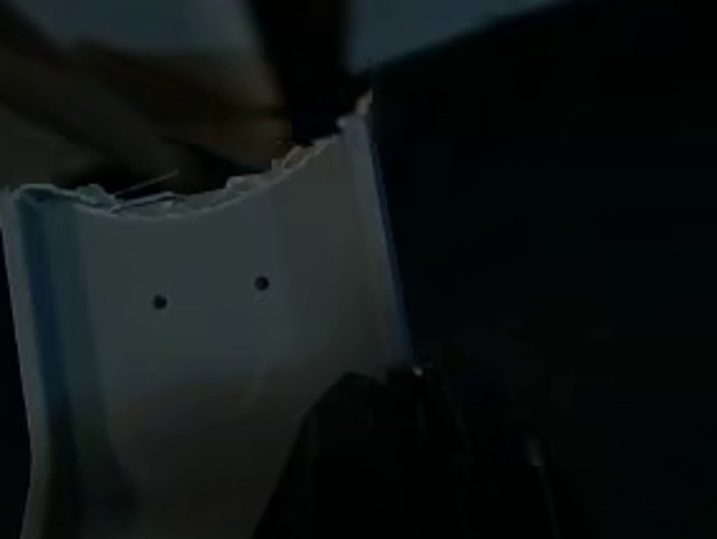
Does the camera see the spot at pixel (340, 386) from a shorter distance than the spot at pixel (184, 442)? (Y/N) Y
Not the pixel distance, the real one: how far is the spot at pixel (325, 331) from the spot at pixel (340, 386)? From the spot at pixel (325, 331) to the spot at pixel (340, 386) it is 2.0 cm.
From the spot at pixel (149, 434), how far is the spot at pixel (184, 442)? The distance from the spot at pixel (149, 434) to the spot at pixel (184, 442) is 0.5 cm.
How far away does the spot at pixel (325, 331) sit from the point where this was shot? Measured from the camera, the spot at pixel (325, 331) is 13.0 cm away.
Please report the distance between the lens and the spot at pixel (129, 238). The depth of the spot at pixel (129, 238) is 13.7 cm.
Please give distance of the spot at pixel (129, 238) from the spot at pixel (283, 187). The actual distance between the spot at pixel (129, 238) and the spot at pixel (283, 187) is close to 2.2 cm.
Judge whether the spot at pixel (283, 187) lies more than 8 cm away from the camera. (Y/N) Y
